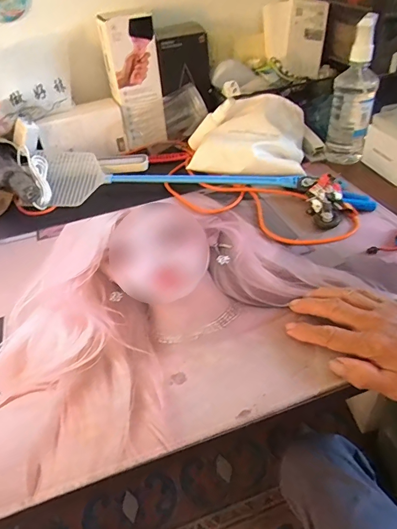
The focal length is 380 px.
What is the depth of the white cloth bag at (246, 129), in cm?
68.4
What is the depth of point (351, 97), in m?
0.613
